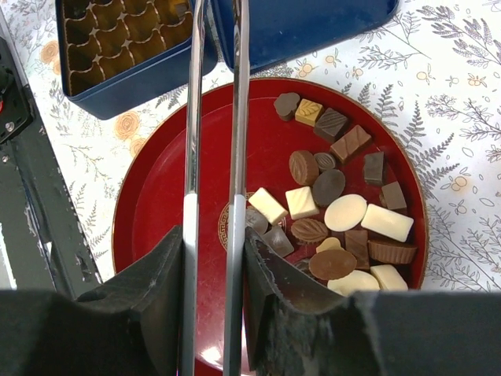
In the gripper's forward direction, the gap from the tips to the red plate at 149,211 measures 15.1 cm.
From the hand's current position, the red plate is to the left.
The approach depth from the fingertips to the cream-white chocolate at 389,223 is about 7.9 cm.
